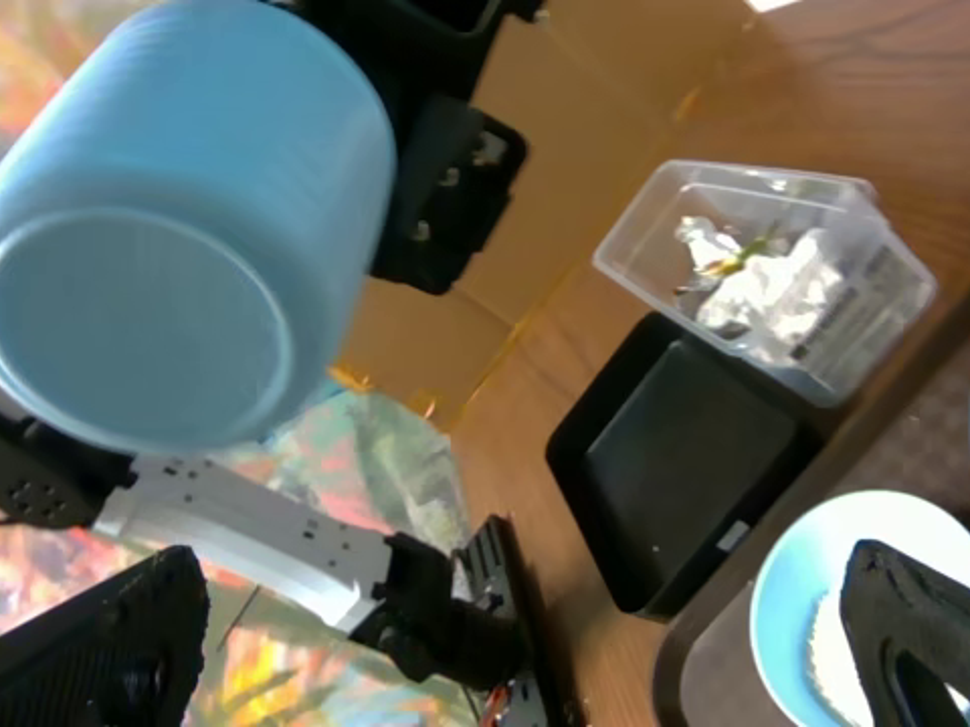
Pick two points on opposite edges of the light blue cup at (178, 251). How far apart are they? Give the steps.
True size ≈ 9.5 cm
Endpoints: (44, 419), (341, 48)
Size in pixels = √((341 − 44)² + (419 − 48)²) = 475 px
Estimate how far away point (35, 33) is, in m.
0.86
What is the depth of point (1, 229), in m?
0.09
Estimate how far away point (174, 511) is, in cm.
44.4
